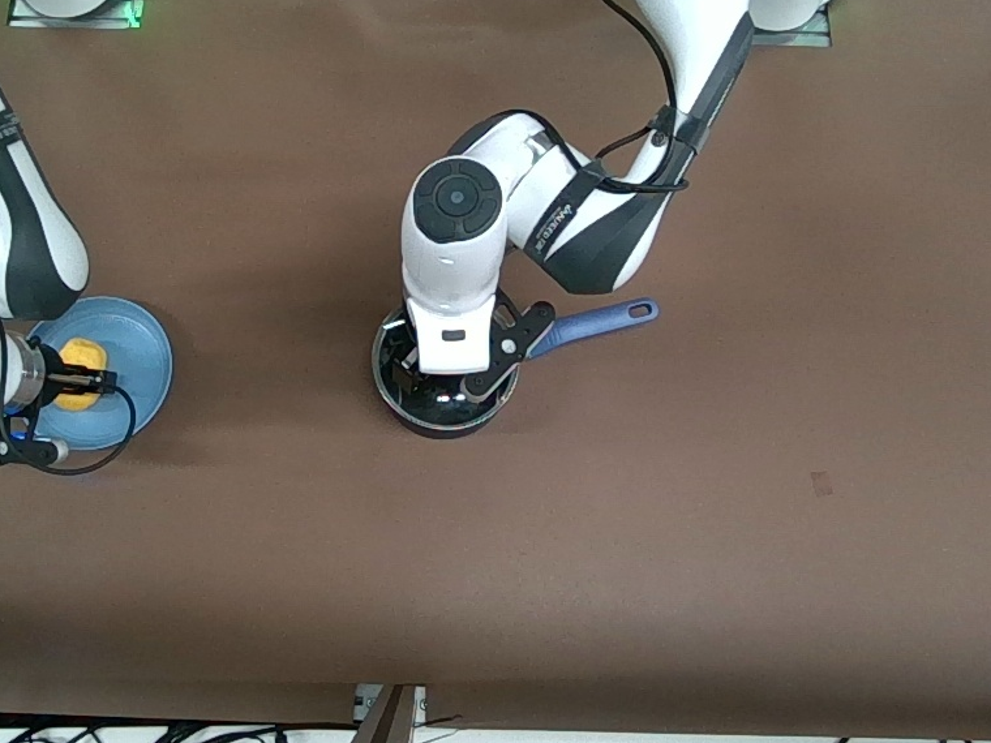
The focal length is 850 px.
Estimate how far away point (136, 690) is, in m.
0.964
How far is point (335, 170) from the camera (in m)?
1.181
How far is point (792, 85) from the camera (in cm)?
122.1
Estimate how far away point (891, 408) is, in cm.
107.1
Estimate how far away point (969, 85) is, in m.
1.220
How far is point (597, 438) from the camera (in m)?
1.056
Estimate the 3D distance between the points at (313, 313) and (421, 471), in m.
0.250
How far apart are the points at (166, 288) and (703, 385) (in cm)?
70.6
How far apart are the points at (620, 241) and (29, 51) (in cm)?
97.8
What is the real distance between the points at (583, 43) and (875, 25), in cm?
43.3
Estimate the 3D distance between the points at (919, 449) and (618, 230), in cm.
64.7
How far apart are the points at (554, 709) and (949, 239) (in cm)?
81.0
